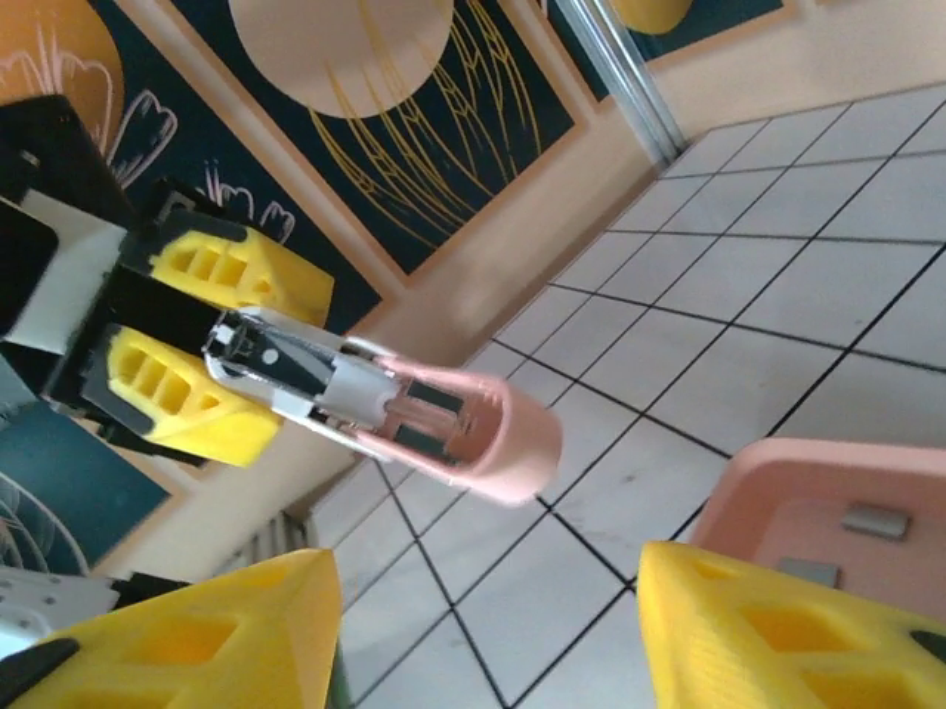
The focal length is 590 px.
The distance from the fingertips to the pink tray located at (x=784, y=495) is 0.273 meters.
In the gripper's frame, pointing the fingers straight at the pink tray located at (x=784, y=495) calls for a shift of 0.163 meters to the right and 0.129 meters down.
